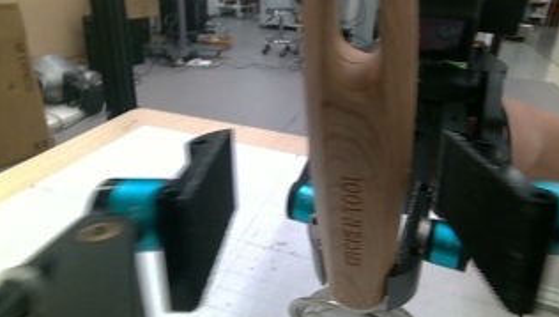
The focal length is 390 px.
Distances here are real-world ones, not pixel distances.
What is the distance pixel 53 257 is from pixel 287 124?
7.515 ft

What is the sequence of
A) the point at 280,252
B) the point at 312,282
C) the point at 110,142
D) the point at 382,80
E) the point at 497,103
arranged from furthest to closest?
1. the point at 110,142
2. the point at 280,252
3. the point at 312,282
4. the point at 497,103
5. the point at 382,80

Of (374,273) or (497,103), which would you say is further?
(497,103)

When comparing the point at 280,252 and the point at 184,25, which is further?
the point at 184,25

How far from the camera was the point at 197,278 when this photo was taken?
0.270 feet

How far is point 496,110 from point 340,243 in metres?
0.10

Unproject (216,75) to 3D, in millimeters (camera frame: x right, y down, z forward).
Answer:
(-513, -686, 3165)

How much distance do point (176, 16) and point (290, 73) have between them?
118.4cm

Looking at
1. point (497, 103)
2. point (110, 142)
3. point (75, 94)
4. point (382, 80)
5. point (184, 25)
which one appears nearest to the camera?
point (382, 80)

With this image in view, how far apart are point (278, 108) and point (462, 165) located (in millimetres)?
2496

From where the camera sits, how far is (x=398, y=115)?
0.244ft

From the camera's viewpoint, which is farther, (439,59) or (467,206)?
(439,59)

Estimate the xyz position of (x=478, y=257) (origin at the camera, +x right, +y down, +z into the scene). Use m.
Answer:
(0.045, 0.022, 0.084)

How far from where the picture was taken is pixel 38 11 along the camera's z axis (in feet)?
8.84

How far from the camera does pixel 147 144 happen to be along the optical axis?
55.9 centimetres

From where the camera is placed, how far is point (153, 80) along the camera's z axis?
2.98 m

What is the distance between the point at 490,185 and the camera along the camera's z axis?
0.08 metres

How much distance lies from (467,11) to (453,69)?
3.0 cm

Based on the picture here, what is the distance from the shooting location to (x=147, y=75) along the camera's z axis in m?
3.10

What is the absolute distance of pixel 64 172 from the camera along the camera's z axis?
0.48 m

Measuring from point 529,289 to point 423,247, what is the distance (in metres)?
0.06

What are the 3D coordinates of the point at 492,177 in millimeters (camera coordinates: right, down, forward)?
(44, 4, 77)

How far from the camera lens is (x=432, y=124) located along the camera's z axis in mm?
178
